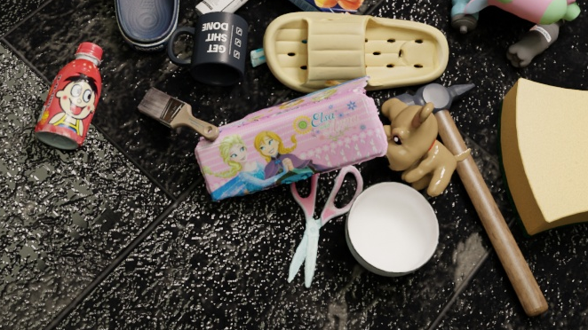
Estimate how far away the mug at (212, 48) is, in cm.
109.2
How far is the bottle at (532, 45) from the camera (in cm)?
117.8
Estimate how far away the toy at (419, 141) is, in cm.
101.6
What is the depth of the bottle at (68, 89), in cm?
104.5
